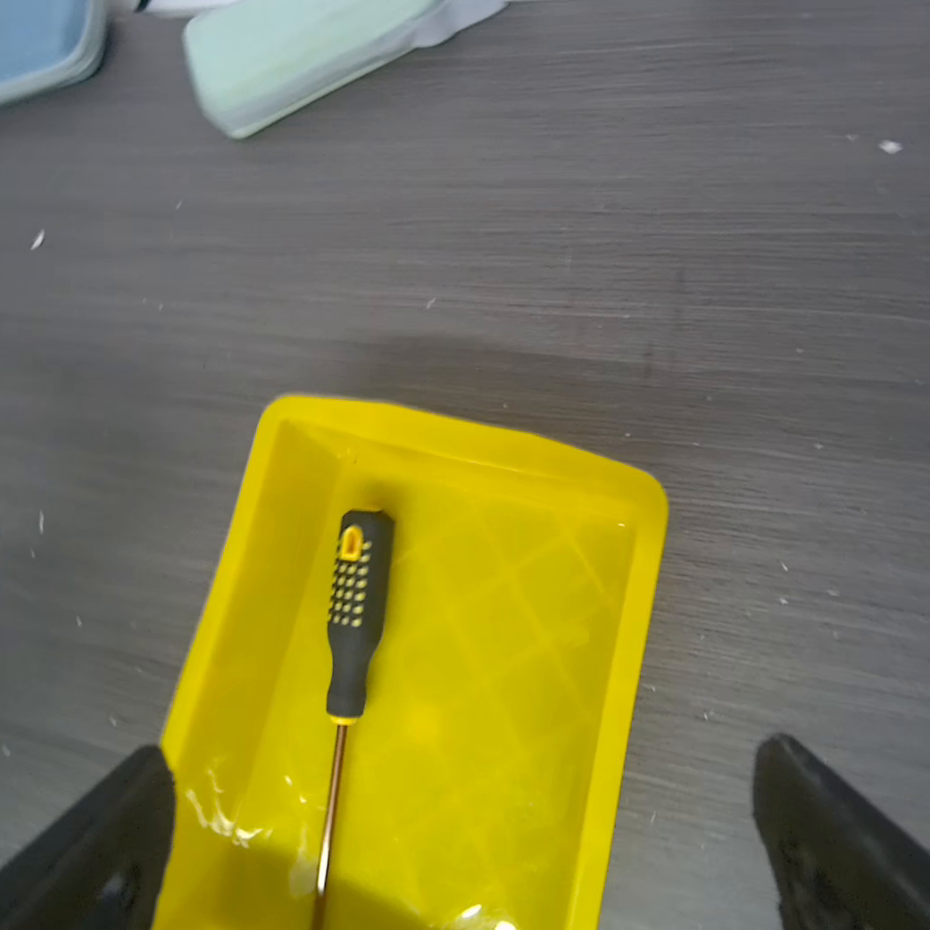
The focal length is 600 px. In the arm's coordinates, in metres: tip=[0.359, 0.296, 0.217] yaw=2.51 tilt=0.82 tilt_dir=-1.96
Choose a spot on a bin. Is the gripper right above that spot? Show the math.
Bin: pixel (509, 668)
Where the gripper would land: (583, 669)
Offset right in the picture ≈ -0.035 m
Offset up in the picture ≈ 0.000 m
Picture right, in the arm's axes = (cos(yaw), sin(yaw)) = (cos(2.51), sin(2.51)) = (-0.807, 0.590)
Picture up, in the arm's axes = (-sin(yaw), cos(yaw)) = (-0.590, -0.807)
Move = offset right · picture right + offset up · picture up = -0.035 · (-0.807, 0.590) + 0.000 · (-0.590, -0.807) = (0.028, -0.021) m
Target = tip + move = (0.359, 0.296) + (0.028, -0.021) = (0.387, 0.275) m
Distance to move = √(0.028² + (-0.021)²) = 0.035 m
Lined up (within 0.02 m)? 0.035 ≥ 0.02, so no
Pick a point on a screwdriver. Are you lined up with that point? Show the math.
Screwdriver: pixel (355, 612)
Where the gripper would land: (583, 669)
Offset right in the picture ≈ -0.102 m
Offset up in the picture ≈ 0.024 m
Picture right, in the arm's axes = (cos(yaw), sin(yaw)) = (cos(2.51), sin(2.51)) = (-0.807, 0.590)
Picture up, in the arm's axes = (-sin(yaw), cos(yaw)) = (-0.590, -0.807)
Move = offset right · picture right + offset up · picture up = -0.102 · (-0.807, 0.590) + 0.024 · (-0.590, -0.807) = (0.068, -0.080) m
Target = tip + move = (0.359, 0.296) + (0.068, -0.080) = (0.427, 0.216) m
Distance to move = √(0.068² + (-0.080)²) = 0.105 m
Lined up (within 0.02 m)? 0.105 ≥ 0.02, so no
